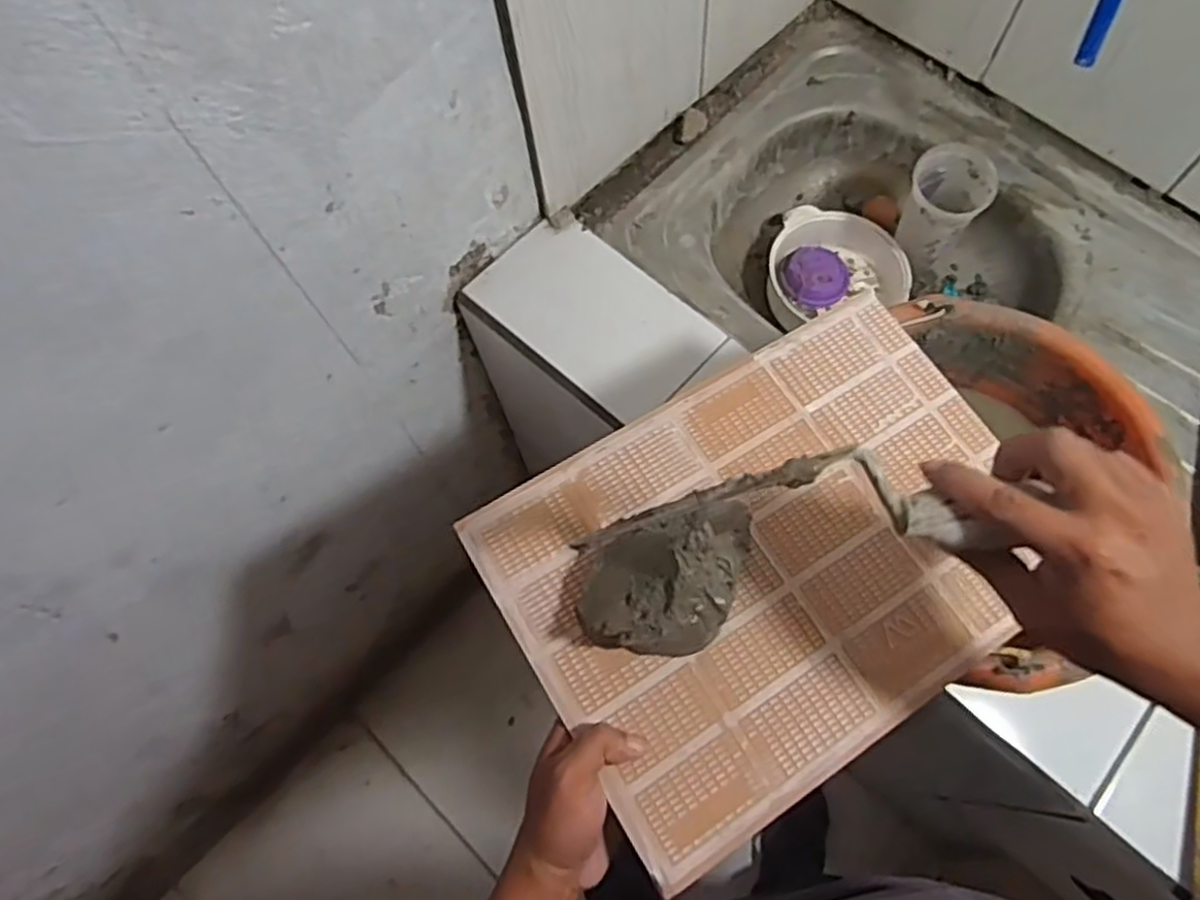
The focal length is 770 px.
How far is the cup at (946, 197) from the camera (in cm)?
88.5
